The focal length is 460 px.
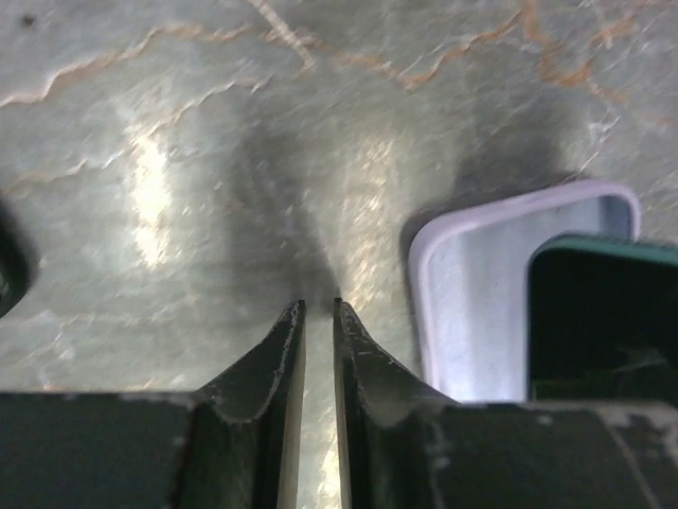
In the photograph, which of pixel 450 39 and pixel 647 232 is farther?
pixel 647 232

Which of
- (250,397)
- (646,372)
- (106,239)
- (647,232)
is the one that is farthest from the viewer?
(647,232)

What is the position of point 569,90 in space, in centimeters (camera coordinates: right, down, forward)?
(7.0, -5.0, 14.1)

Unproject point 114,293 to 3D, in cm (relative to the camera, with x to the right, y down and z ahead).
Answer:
(-6.9, 1.2, 13.9)

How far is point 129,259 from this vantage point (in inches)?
5.36

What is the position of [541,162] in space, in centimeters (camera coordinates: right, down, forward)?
(6.5, -2.9, 14.8)

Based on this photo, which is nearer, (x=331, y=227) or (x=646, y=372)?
(x=646, y=372)

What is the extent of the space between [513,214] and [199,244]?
10.0 centimetres

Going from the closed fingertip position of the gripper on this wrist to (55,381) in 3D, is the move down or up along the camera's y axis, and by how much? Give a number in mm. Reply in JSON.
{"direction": "down", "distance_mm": 23}

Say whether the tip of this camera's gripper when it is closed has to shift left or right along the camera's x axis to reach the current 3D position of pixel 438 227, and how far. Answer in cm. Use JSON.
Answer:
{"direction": "right", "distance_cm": 3.8}

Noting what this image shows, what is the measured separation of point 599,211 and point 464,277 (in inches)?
2.02

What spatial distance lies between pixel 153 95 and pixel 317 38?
47 millimetres

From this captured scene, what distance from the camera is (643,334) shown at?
107 millimetres

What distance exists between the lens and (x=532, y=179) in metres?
0.150

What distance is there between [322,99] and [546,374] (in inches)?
3.94

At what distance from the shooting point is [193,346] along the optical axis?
0.495 feet

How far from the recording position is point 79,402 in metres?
0.033

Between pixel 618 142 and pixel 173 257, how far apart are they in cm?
14.6

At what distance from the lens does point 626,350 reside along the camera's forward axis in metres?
0.111

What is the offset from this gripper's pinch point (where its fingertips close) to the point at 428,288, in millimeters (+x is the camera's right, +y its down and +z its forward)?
(36, -7, 6)

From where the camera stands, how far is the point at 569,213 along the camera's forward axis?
156mm

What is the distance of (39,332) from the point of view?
0.140 meters

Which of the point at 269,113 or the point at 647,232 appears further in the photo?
the point at 647,232

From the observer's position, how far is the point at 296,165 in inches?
5.30

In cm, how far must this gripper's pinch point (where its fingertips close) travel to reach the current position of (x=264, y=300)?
1.9

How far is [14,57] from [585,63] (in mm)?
158

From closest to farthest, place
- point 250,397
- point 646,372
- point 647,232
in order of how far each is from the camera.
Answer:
1. point 250,397
2. point 646,372
3. point 647,232
